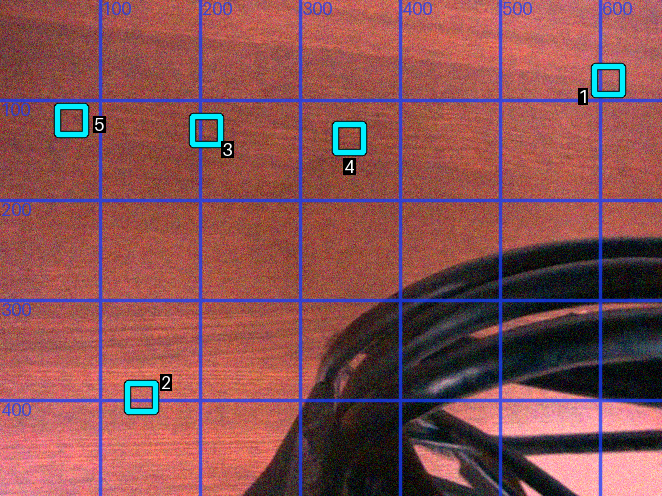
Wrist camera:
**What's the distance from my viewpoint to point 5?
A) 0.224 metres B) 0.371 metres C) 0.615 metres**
B)

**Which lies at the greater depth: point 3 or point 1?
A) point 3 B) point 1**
B)

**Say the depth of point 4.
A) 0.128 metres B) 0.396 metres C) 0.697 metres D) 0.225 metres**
B)

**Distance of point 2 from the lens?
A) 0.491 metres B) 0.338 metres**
B)

